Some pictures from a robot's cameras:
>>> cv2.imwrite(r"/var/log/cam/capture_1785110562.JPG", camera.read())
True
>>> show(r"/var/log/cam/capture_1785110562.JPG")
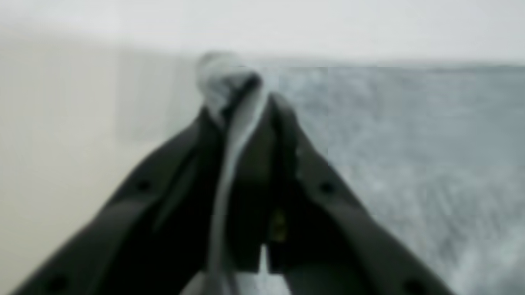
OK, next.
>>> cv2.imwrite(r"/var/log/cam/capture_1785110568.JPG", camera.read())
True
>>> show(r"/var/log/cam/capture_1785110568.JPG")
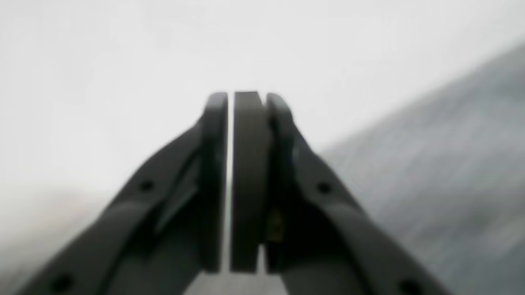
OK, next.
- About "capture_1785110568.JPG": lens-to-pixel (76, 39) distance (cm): 21.4
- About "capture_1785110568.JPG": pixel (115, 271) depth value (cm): 6.5
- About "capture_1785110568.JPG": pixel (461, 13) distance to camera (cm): 19.1
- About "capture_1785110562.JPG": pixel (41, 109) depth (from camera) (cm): 13.1
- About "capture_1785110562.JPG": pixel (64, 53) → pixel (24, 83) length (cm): 1.6
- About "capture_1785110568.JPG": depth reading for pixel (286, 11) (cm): 20.4
